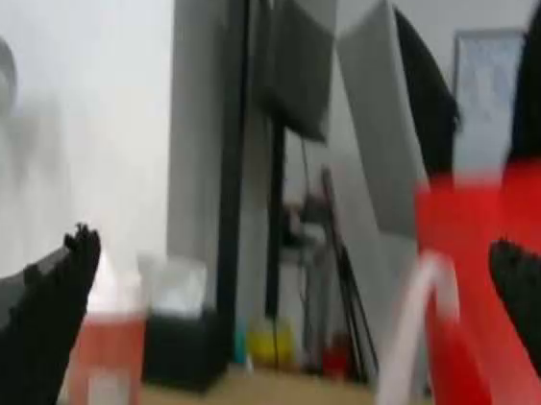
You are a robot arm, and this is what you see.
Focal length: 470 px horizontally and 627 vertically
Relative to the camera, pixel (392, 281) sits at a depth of 2853 millimetres.
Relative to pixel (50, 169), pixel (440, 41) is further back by 1736 millimetres.
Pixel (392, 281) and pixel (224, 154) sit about 2028 millimetres from each other.
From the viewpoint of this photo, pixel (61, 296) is 98 millimetres away.
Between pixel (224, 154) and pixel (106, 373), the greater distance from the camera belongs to pixel (224, 154).
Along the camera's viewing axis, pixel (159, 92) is 963 millimetres out.
